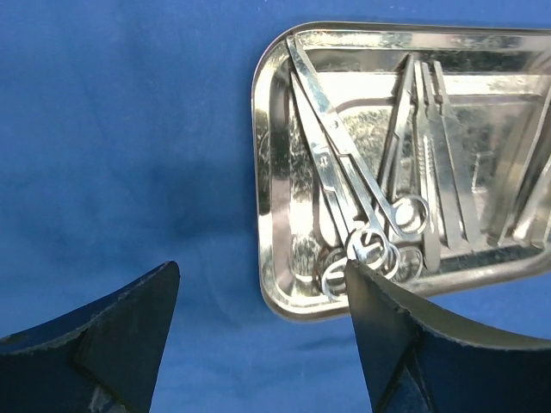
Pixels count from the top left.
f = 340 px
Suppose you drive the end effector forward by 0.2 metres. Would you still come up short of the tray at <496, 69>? No.
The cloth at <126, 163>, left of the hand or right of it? Left.
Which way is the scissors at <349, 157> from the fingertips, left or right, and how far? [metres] Right by 0.047 metres.
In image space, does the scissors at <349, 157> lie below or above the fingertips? Above.
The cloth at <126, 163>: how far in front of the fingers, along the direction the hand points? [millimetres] ~42 millimetres.
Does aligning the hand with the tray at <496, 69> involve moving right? Yes.
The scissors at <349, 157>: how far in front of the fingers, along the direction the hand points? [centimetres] ~6.6 centimetres.
